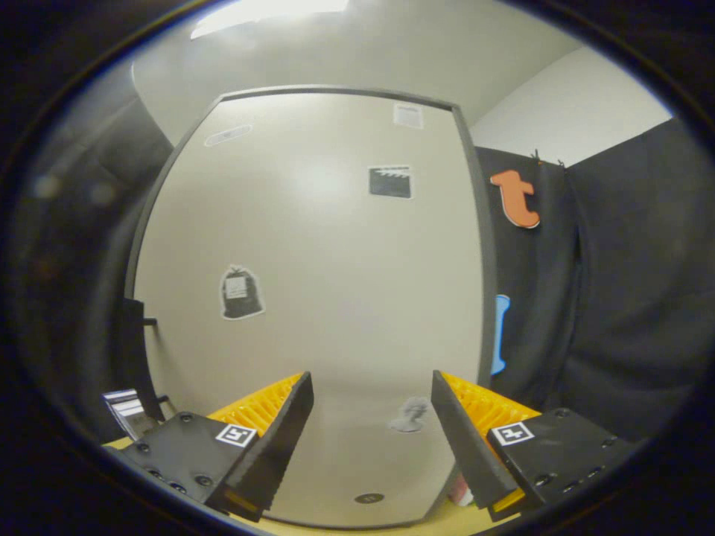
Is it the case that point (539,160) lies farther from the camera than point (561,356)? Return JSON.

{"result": true}

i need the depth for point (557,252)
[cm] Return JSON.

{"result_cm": 65.0}

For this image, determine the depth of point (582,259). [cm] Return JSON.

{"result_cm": 58.6}

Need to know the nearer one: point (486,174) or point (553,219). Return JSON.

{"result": "point (553,219)"}

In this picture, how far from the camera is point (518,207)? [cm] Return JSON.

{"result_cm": 73.7}

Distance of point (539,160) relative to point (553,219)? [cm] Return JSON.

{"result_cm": 38.0}

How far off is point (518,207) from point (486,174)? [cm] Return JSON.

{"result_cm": 20.3}

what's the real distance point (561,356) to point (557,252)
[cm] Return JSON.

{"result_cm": 42.1}

